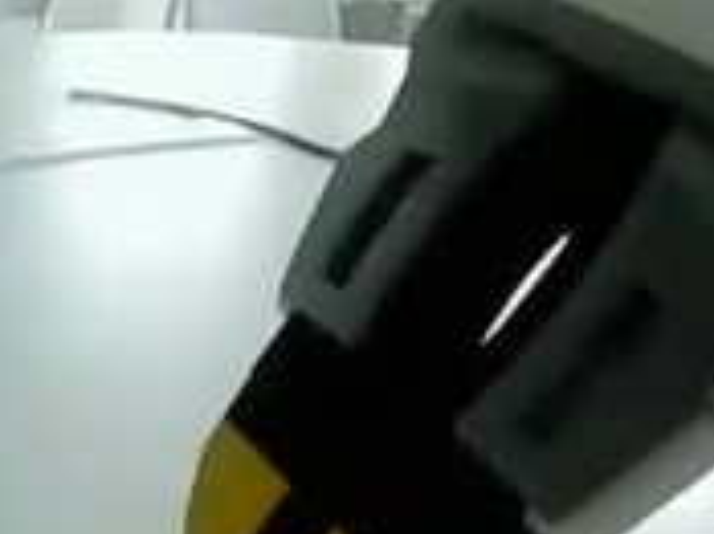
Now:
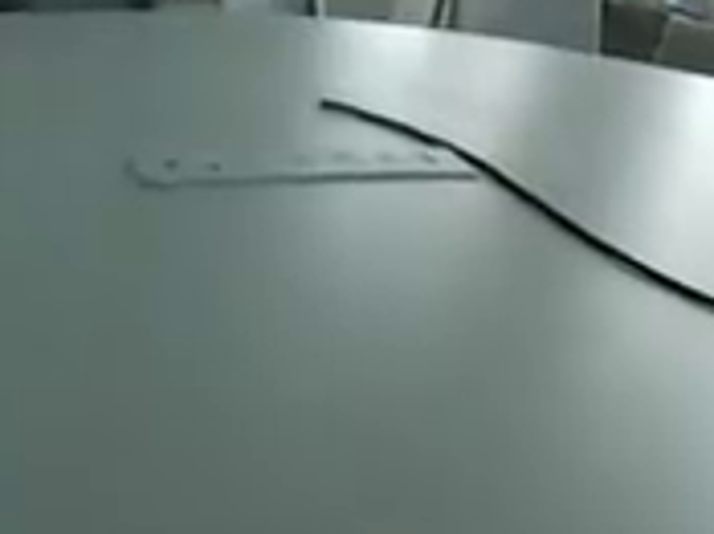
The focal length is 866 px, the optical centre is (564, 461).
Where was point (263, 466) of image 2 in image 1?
[62, 465]
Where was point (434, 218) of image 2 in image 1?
[207, 181]
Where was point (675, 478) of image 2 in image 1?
hidden
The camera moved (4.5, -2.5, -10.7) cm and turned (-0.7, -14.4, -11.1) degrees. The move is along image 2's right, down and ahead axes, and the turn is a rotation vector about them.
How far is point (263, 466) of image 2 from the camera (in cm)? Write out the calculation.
Match in image 1: (62, 465)
Lens distortion: too large to triangulate
Depth ≈ 34.5 cm
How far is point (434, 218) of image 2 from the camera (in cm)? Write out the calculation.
Match in image 1: (207, 181)
Lens distortion: too large to triangulate
Depth ≈ 61.0 cm
